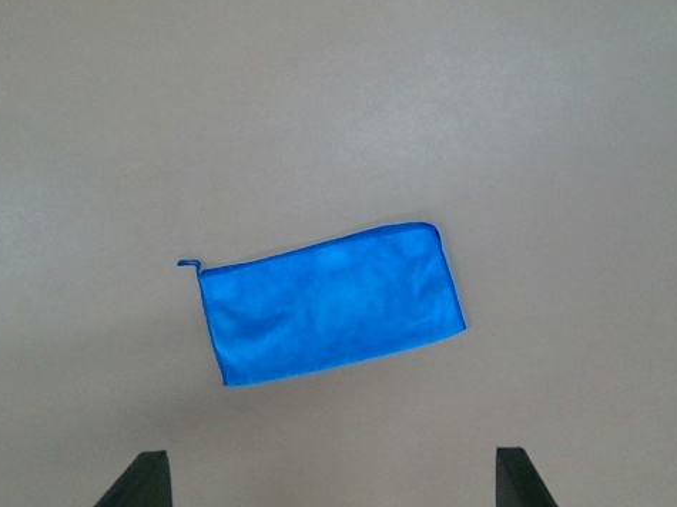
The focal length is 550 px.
What distance separates point 473,252 from the camera?
[A] 15 cm
[B] 32 cm
[C] 66 cm
[D] 7 cm
Answer: C
Say the depth of point 123,442.
[A] 70 cm
[B] 105 cm
[C] 156 cm
Answer: A
Tell me how far into the scene point 396,352 sits, measured from the camera.
[A] 25 cm
[B] 65 cm
[C] 41 cm
Answer: B
Tell me if point 341,296 is nearer to the camera than 100 cm.
[A] No
[B] Yes
Answer: B
